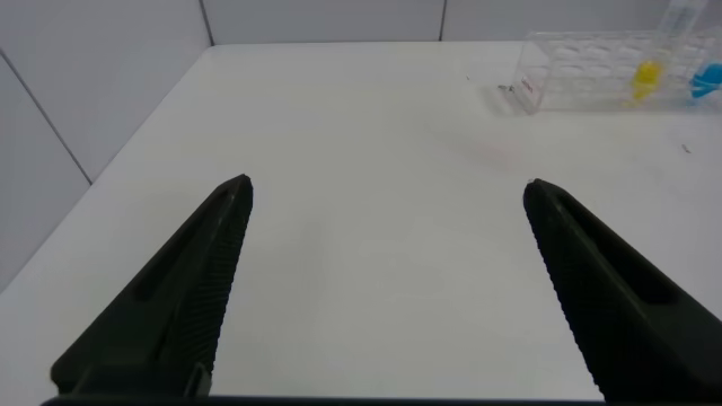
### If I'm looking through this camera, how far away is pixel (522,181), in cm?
~34.6 centimeters.

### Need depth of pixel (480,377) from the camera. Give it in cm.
~21.7 centimeters.

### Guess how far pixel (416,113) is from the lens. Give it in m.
~0.438 meters.

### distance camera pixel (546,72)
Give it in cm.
~43.7 centimeters.

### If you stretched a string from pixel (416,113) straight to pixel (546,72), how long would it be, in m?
~0.165 meters.

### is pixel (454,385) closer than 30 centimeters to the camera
Yes.

